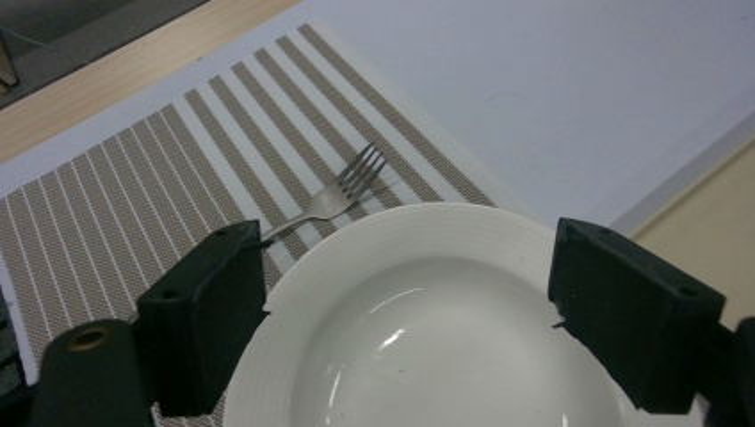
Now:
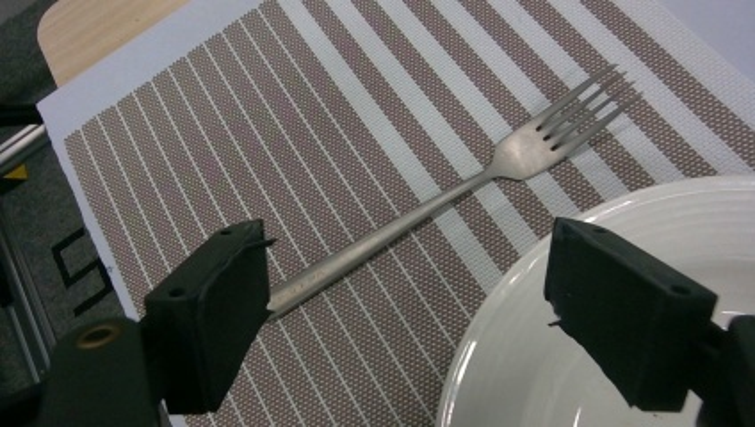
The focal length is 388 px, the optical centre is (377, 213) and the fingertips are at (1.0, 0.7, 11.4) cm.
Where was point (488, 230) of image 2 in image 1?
[303, 255]
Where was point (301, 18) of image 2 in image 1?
[190, 118]
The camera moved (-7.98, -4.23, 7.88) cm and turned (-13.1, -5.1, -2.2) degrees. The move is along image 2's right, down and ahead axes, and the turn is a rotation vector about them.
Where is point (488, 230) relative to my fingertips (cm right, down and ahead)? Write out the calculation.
Match in image 1: (303, 255)
Lens distortion: small
With the camera's turn undone = (303, 255) rotated by (13.1, 5.1, 2.2) degrees = (338, 164)
Parallax in x = 338 − 488 = -150 px
Pixels from centre = 338 − 377 = -39 px
Depth = (focal length × move right − pixels from centre × move ahead) ÷ parallax = (388 × (-7.98) − (-39) × 7.88) ÷ (-150) = (-3096.24 − (-307.32)) ÷ (-150) = -2788.92 ÷ (-150) = 18.6 cm
Right of the camera = (x − centre x) × depth ÷ focal length = (488 − 377) × 18.6 ÷ 388 = 5.3 cm
Down from the camera = (y − centre y) × depth ÷ focal length = (230 − 213) × 18.6 ÷ 388 = 0.8 cm
Offset = (right, down, depth) − fingertips = (5.3, 0.8, 18.6) − (1.0, 0.7, 11.4) = (4.3, 0.1, 7.2) cm
Would the fingertips close on that exact spot? no
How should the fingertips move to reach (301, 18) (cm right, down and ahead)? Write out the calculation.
Match in image 1: (190, 118)
Lens distortion: small
With the camera's turn undone = (190, 118) rotated by (13.1, 5.1, 2.2) degrees = (222, 15)
Parallax in x = 222 − 301 = -79 px
Pixels from centre = 222 − 377 = -155 px
Depth = (focal length × move right − pixels from centre × move ahead) ÷ parallax = (388 × (-7.98) − (-155) × 7.88) ÷ (-79) = (-3096.24 − (-1221.4)) ÷ (-79) = -1874.84 ÷ (-79) = 23.7 cm
Right of the camera = (x − centre x) × depth ÷ focal length = (301 − 377) × 23.7 ÷ 388 = -4.6 cm
Down from the camera = (y − centre y) × depth ÷ focal length = (18 − 213) × 23.7 ÷ 388 = -11.9 cm
Offset = (right, down, depth) − fingertips = (-4.6, -11.9, 23.7) − (1.0, 0.7, 11.4) = (-5.6, -12.6, 12.3) cm
Would the fingertips close on that exact spot? no
